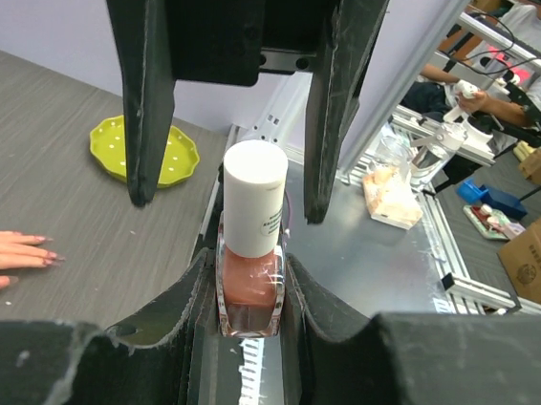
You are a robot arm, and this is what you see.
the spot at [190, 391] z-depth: 0.072 m
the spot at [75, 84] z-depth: 0.766 m
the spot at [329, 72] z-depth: 0.122 m
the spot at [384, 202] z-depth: 0.815 m
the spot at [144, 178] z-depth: 0.119 m
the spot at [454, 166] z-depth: 1.452 m
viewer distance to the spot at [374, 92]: 0.815 m
